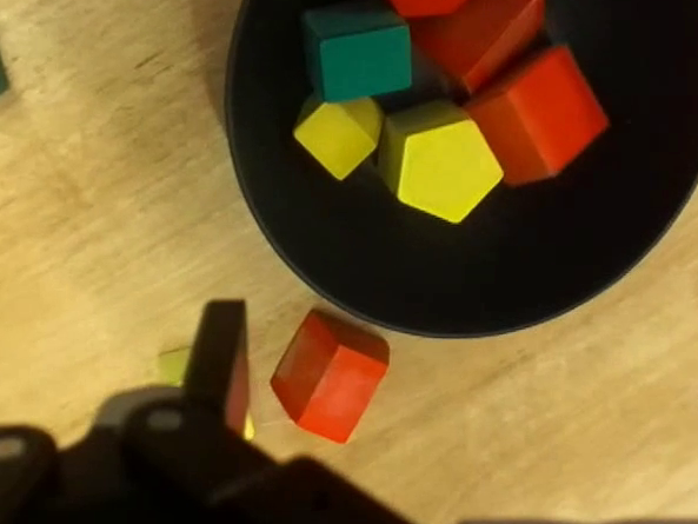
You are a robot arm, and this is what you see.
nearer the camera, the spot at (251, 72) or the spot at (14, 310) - The spot at (251, 72).
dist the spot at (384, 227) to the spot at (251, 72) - 90 mm.
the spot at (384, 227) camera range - 345 mm.
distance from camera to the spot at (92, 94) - 324 mm.
